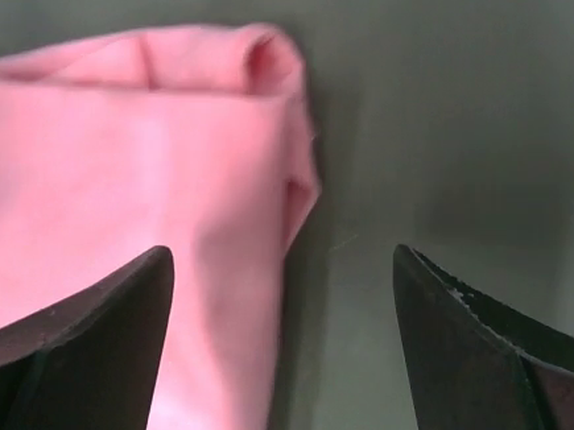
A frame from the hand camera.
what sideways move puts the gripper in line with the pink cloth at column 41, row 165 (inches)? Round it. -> The arm's lateral step to align the jaws with the pink cloth at column 41, row 165 is 4 in to the left.
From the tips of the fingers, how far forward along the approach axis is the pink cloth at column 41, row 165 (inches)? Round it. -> The forward distance from the fingertips along the gripper's axis to the pink cloth at column 41, row 165 is 2 in.
